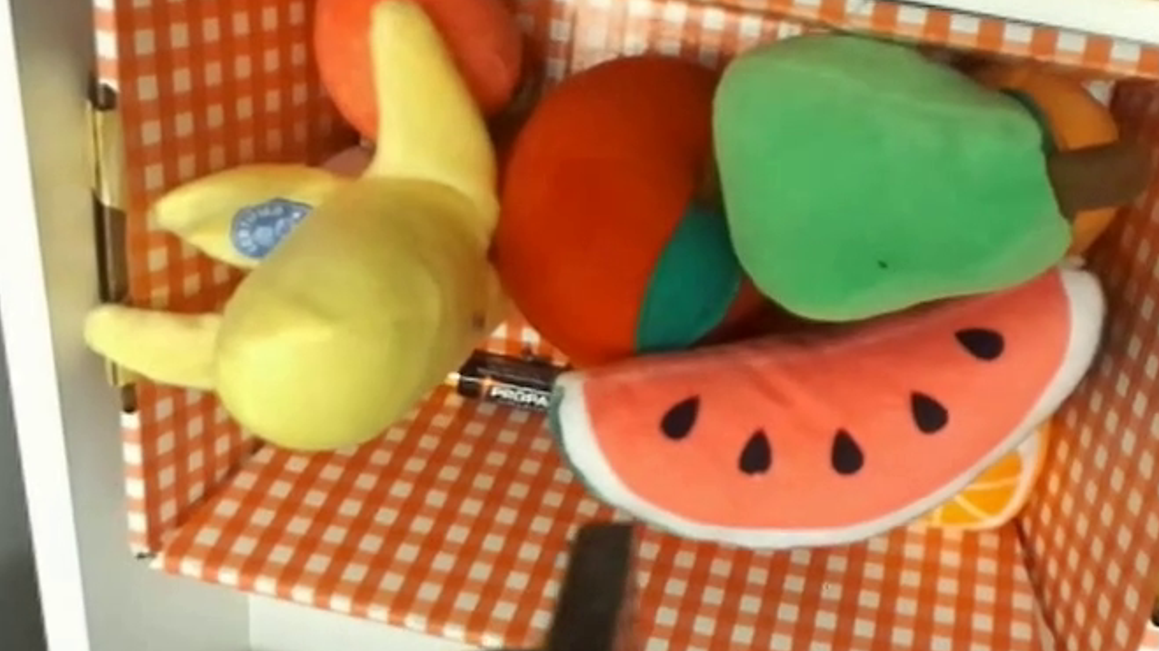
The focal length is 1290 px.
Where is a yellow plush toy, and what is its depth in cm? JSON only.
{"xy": [361, 308], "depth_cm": 29.5}
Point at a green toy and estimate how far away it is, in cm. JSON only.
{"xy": [892, 176], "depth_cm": 29.3}
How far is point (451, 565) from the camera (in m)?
0.380
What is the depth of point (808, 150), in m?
0.298
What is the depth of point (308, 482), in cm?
40.0
